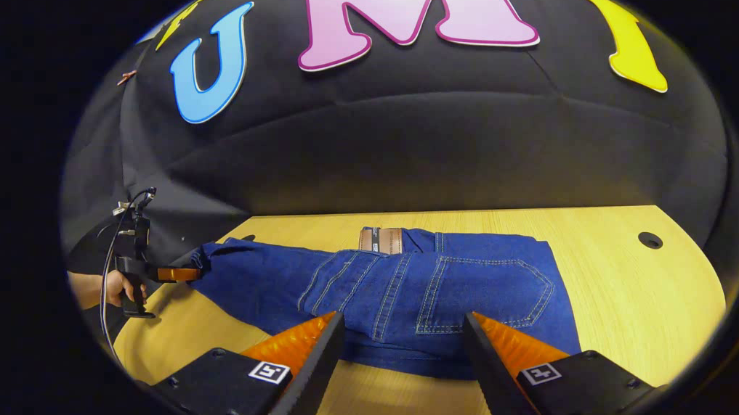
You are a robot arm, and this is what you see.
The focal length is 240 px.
Compute the depth of the black cloth wall near <438, 150> in camera coordinates. Report lengths in inches.
About 14.9 inches

What distance separates the back pocket near <489, 292> from the camera (inches)?
About 8.5 inches

How far away does the spot at <487, 175> sit from the point where this was shot (inches)?
About 15.0 inches

Is the spot at <309, 358> or is the spot at <590, 228> the farther one from the camera?
The spot at <590, 228>

I'd like the distance from the camera to the spot at <425, 167>. Report lengths in inches.
About 16.2 inches

Please tell me the depth of the spot at <333, 263> as seen from the camera. Report lengths in inches.
About 12.8 inches

Give the depth of the spot at <484, 365> relative to the camera. Report lengths in inches.
About 3.1 inches

